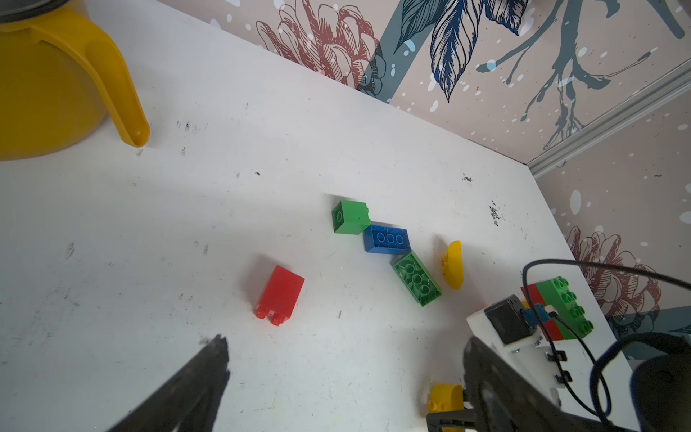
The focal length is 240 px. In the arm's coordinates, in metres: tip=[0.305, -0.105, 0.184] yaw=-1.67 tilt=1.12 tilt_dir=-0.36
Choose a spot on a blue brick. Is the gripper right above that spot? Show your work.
Blue brick: pixel (385, 239)
Going straight down, the gripper lands at: (258, 369)
Offset right in the image ≈ 0.138 m
Offset up in the image ≈ 0.144 m
Image right, in the arm's axes = (cos(yaw), sin(yaw)) = (cos(-1.67), sin(-1.67)) = (-0.099, -0.995)
Image up, in the arm's axes = (-sin(yaw), cos(yaw)) = (0.995, -0.099)
Move = offset right * image right + offset up * image up = 0.138 * (-0.099, -0.995) + 0.144 * (0.995, -0.099) = (0.130, -0.152) m
Target = tip + move = (0.305, -0.105) + (0.130, -0.152) = (0.435, -0.257) m
Distance to move = sqrt(0.130^2 + (-0.152)^2) = 0.200 m
Lined up (within 0.02 m)? 0.200 >= 0.02, so no
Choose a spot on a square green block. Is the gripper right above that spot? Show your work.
Square green block: pixel (349, 215)
Going straight down, the gripper lands at: (258, 369)
Offset right in the image ≈ 0.077 m
Offset up in the image ≈ 0.157 m
Image right, in the arm's axes = (cos(yaw), sin(yaw)) = (cos(-1.67), sin(-1.67)) = (-0.099, -0.995)
Image up, in the arm's axes = (-sin(yaw), cos(yaw)) = (0.995, -0.099)
Move = offset right * image right + offset up * image up = 0.077 * (-0.099, -0.995) + 0.157 * (0.995, -0.099) = (0.149, -0.092) m
Target = tip + move = (0.305, -0.105) + (0.149, -0.092) = (0.454, -0.197) m
Distance to move = sqrt(0.149^2 + (-0.092)^2) = 0.175 m
Lined up (within 0.02 m)? 0.175 >= 0.02, so no
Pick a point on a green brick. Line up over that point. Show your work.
Green brick: pixel (414, 273)
Going straight down, the gripper lands at: (258, 369)
Offset right in the image ≈ 0.182 m
Offset up in the image ≈ 0.106 m
Image right, in the arm's axes = (cos(yaw), sin(yaw)) = (cos(-1.67), sin(-1.67)) = (-0.099, -0.995)
Image up, in the arm's axes = (-sin(yaw), cos(yaw)) = (0.995, -0.099)
Move = offset right * image right + offset up * image up = 0.182 * (-0.099, -0.995) + 0.106 * (0.995, -0.099) = (0.087, -0.192) m
Target = tip + move = (0.305, -0.105) + (0.087, -0.192) = (0.392, -0.297) m
Distance to move = sqrt(0.087^2 + (-0.192)^2) = 0.211 m
Already lined up (within 0.02 m)? 0.211 >= 0.02, so no
